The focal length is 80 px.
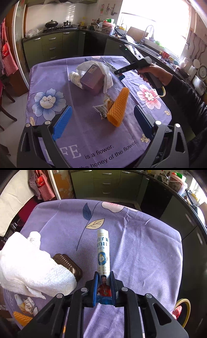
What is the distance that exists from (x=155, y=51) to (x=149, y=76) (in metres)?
1.181

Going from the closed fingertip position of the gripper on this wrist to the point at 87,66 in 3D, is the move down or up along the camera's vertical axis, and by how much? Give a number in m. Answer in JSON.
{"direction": "up", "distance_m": 0.101}

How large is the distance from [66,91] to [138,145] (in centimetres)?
32.8

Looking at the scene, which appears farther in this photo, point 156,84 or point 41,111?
point 156,84

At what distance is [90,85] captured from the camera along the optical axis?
0.785 feet

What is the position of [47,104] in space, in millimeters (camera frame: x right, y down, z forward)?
(-197, 69, 228)

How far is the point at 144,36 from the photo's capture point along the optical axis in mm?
1017

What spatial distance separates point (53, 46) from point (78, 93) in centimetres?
161.1

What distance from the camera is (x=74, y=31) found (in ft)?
4.625

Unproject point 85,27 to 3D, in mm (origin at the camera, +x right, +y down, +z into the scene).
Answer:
(-487, -1567, 1728)

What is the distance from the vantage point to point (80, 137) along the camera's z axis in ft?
0.605

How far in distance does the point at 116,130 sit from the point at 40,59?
6.006 feet

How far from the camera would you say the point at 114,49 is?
3.577 ft

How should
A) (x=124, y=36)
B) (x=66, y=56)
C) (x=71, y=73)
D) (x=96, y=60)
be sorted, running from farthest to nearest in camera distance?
(x=66, y=56)
(x=124, y=36)
(x=96, y=60)
(x=71, y=73)

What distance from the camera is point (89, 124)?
22.0 centimetres

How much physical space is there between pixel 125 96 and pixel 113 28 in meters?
1.289

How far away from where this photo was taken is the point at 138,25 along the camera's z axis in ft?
3.811

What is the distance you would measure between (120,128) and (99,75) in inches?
7.26

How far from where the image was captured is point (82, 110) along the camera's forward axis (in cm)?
25.1

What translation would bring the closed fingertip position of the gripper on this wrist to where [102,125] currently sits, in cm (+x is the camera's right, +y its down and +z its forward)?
(0.0, 9.3, 9.4)

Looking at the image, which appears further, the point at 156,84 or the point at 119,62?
the point at 119,62

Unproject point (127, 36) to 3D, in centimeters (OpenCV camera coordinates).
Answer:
(39.5, -77.4, 106.1)

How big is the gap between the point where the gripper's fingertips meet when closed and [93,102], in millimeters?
159

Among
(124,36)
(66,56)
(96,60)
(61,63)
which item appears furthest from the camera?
(66,56)

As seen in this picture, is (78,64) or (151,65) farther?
(78,64)

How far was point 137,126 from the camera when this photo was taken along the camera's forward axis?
9.30 inches

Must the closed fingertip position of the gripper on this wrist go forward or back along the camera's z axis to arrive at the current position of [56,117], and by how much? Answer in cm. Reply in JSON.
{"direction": "back", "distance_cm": 5.3}
